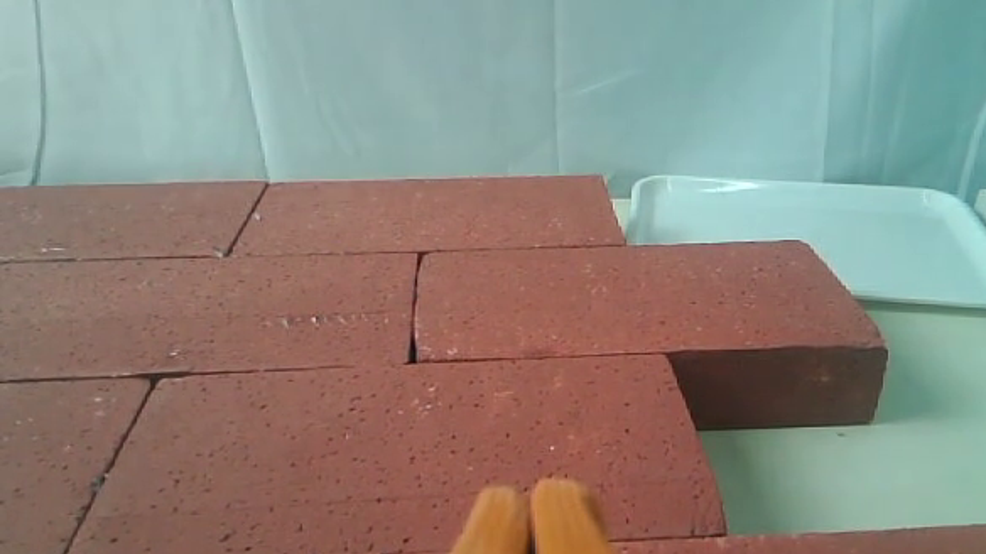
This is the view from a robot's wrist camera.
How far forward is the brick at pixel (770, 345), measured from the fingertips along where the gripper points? ~27.8 cm
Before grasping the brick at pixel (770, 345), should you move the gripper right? yes
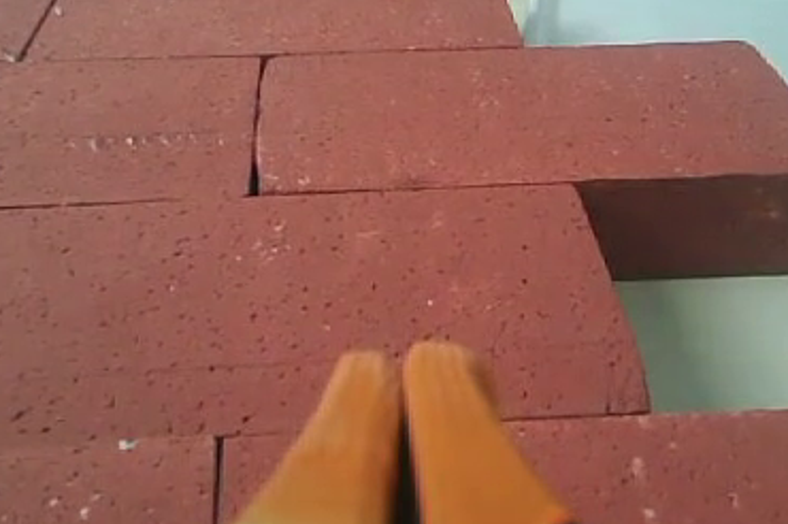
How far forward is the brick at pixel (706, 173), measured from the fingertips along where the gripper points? ~27.7 cm
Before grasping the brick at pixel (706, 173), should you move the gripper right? yes
